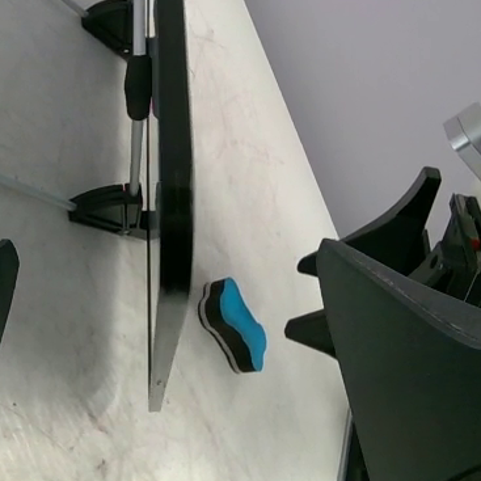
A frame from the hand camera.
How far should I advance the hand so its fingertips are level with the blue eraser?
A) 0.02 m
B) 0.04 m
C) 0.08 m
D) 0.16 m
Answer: C
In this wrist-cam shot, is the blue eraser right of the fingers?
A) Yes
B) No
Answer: A
